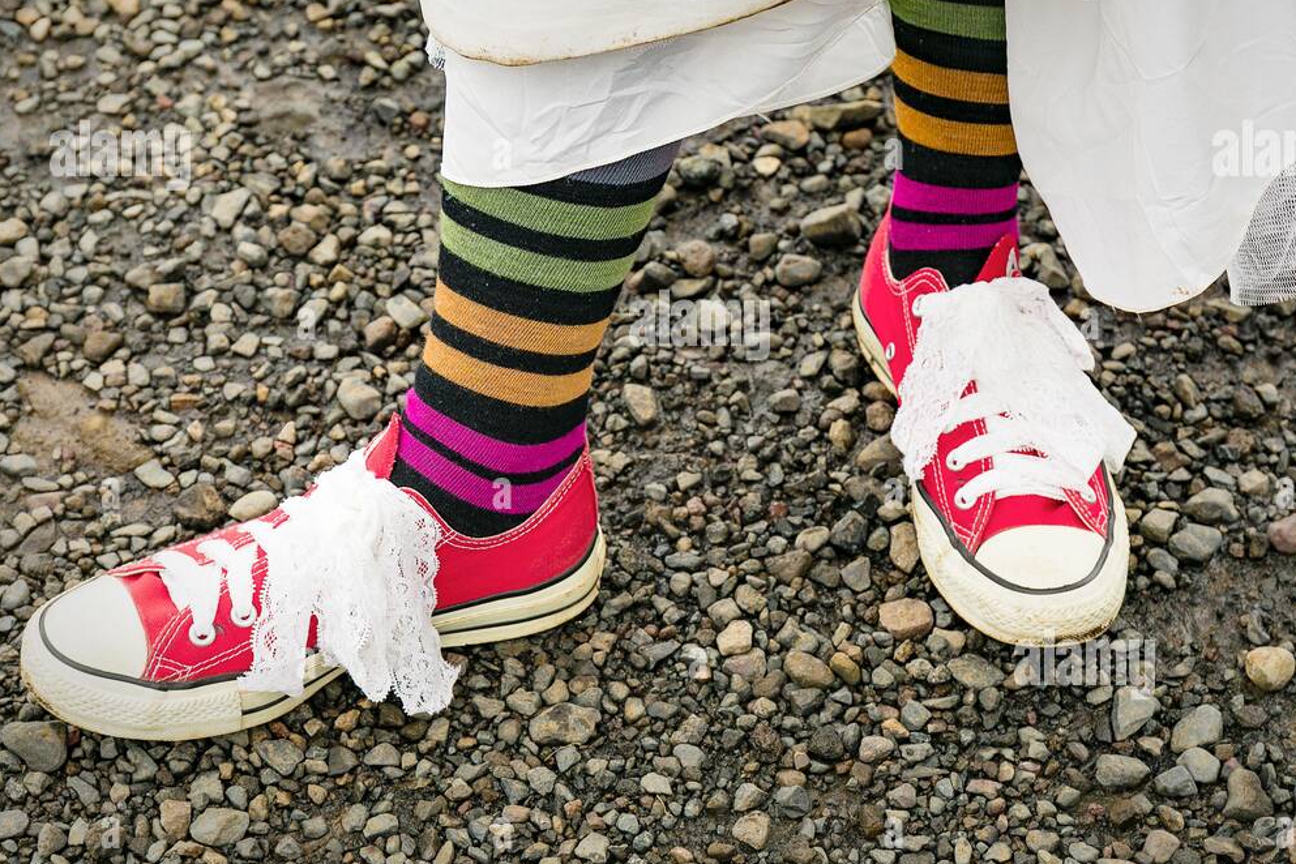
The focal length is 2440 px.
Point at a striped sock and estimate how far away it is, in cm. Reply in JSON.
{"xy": [518, 338], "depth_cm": 99.5}
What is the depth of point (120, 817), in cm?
105.2
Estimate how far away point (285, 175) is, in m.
1.340
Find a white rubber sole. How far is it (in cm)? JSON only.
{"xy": [260, 709], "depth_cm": 106.9}
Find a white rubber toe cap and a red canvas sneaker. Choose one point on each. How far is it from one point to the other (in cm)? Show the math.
White rubber toe cap: at (1043, 556), depth ≈ 110.2 cm
Red canvas sneaker: at (308, 607), depth ≈ 104.1 cm
Difference in the image plane ≈ 32.3 cm
Depth difference = 110.2 − 104.1 = 6.1 cm
Straight-line distance = √(difference in the image plane² + depth difference²) = √(32.3² + 6.1²) = 32.9 cm
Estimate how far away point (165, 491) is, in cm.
118.6
